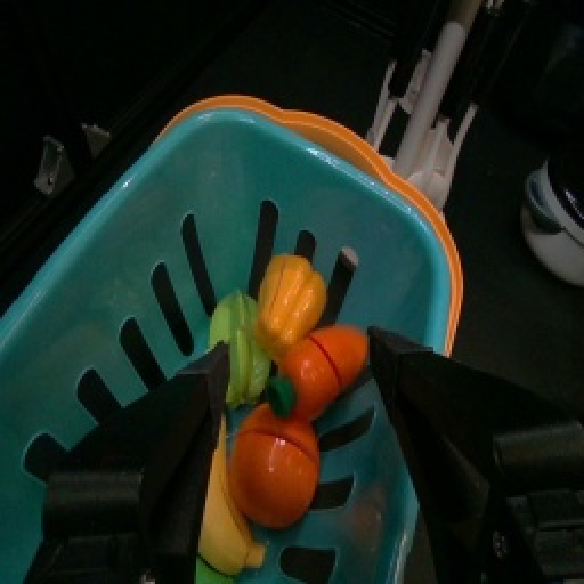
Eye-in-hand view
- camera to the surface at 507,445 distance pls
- That's 7.2cm.
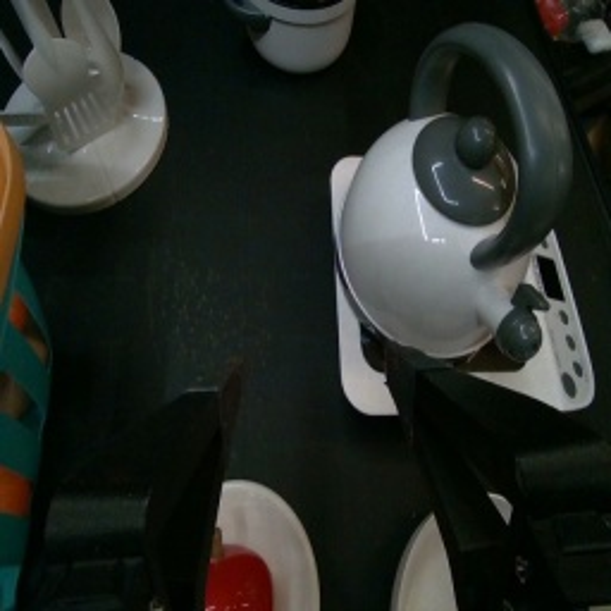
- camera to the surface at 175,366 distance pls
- That's 25.5cm.
